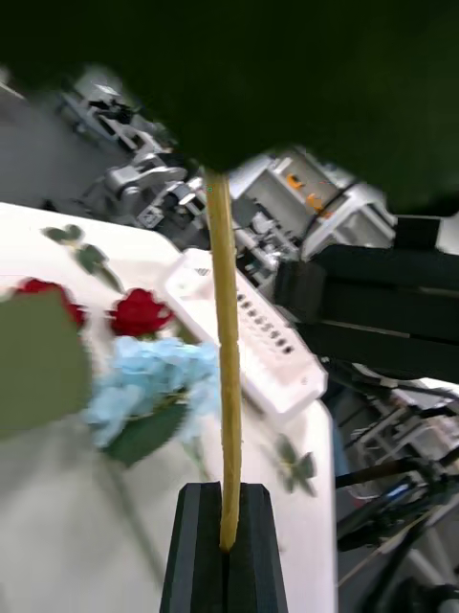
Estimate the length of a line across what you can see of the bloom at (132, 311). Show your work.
Real span ≈ 6.3 cm
Opposite edges: (121, 300), (153, 332)
Apparent span = √((153 - 121)² + (332 - 300)²) = 45 px
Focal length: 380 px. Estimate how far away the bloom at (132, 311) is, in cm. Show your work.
Distance from the camera = focal length × real span / apparent span = 380 × 6.3 / 45 = 53.2 cm
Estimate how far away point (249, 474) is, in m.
0.528
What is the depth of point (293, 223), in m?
5.408
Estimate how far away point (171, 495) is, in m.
0.393
